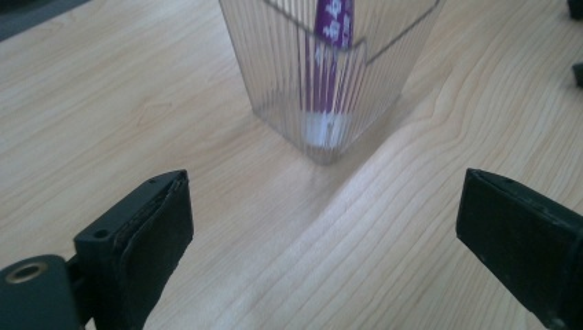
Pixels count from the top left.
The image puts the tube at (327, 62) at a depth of thirteen centimetres.
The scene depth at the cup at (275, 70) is seventeen centimetres.
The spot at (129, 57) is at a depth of twenty-eight centimetres.
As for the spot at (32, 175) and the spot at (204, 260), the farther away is the spot at (32, 175).
